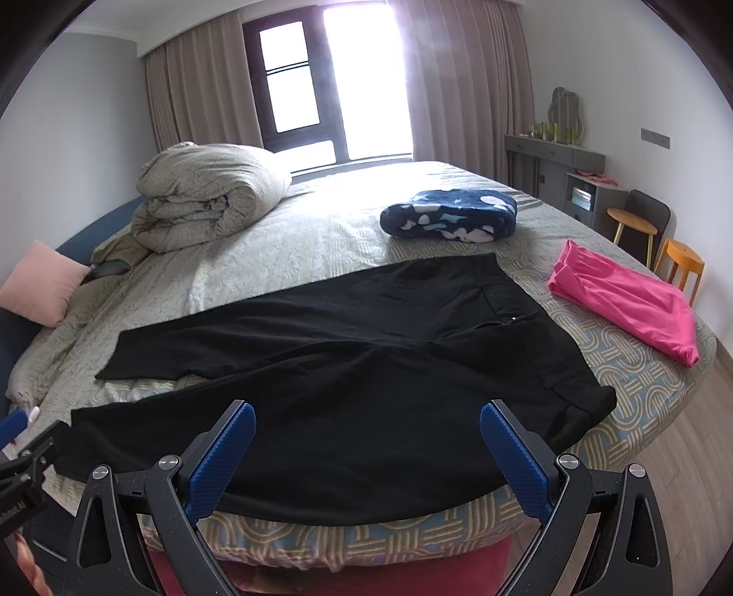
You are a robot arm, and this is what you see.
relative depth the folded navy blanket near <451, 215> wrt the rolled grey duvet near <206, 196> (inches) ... -12.8
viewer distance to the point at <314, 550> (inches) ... 6.9
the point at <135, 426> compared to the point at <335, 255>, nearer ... point at <135, 426>
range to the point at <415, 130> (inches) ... 80.3
